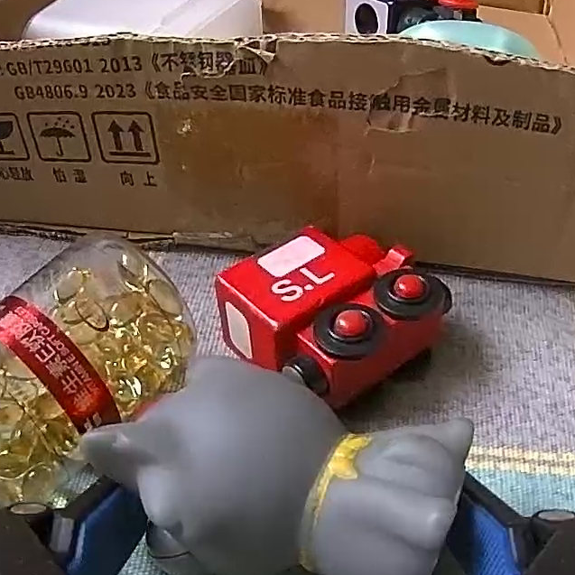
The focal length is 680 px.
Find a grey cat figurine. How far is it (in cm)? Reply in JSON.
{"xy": [245, 472], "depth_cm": 11.4}
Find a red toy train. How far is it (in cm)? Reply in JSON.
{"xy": [330, 313], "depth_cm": 17.1}
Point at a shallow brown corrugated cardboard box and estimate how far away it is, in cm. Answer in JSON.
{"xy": [516, 167], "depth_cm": 18.0}
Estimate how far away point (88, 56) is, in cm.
17.6
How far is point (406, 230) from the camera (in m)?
0.204
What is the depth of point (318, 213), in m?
0.206
